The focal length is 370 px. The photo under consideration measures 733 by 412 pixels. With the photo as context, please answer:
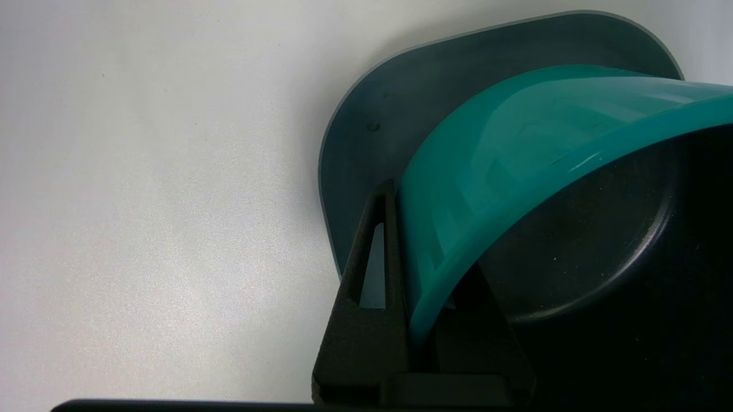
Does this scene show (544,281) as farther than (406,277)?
Yes

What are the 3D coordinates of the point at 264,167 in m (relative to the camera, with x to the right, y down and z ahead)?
(-0.043, -0.016, 0.151)

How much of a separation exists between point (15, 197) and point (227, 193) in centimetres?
8.2

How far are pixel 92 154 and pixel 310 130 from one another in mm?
85

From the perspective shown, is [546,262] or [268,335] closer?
[546,262]

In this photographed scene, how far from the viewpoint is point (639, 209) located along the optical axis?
0.102 m

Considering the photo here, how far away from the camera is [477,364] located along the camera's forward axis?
0.049 meters

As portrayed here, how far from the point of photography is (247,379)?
0.560 ft

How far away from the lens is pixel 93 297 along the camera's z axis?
0.156 meters

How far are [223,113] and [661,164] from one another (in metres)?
0.144

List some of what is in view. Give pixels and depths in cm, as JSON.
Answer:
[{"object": "grey dish", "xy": [389, 103], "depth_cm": 10.6}, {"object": "teal saucepan", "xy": [503, 154], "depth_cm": 5.7}]

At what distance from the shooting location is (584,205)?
4.11 inches

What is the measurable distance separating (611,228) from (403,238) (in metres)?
0.071

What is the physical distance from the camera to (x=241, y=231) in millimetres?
155

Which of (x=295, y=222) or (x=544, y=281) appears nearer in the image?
(x=544, y=281)

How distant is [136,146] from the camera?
14.5 cm

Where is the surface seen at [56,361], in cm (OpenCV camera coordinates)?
(-13.7, 6.7, 16.1)

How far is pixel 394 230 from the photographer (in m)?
0.074
